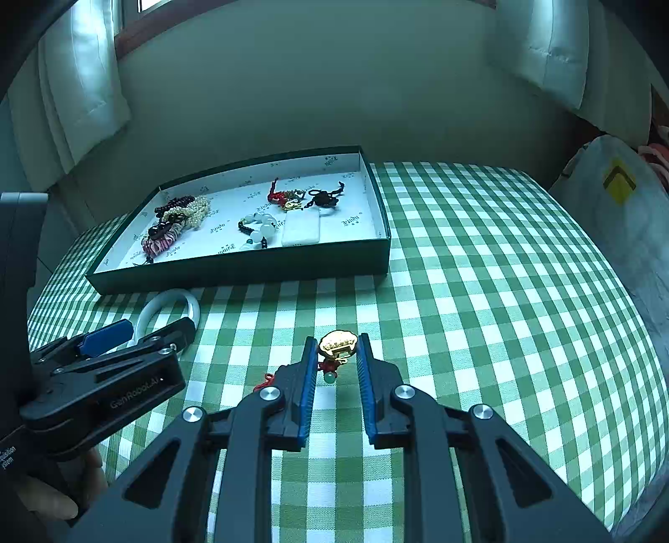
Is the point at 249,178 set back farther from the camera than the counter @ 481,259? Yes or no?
yes
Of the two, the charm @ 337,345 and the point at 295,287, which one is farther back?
the point at 295,287
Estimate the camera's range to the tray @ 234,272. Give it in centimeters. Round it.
~19 cm
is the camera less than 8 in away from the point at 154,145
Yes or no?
no
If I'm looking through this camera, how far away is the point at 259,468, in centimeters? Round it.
~5 cm
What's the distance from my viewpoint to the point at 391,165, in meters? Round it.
~0.35 m
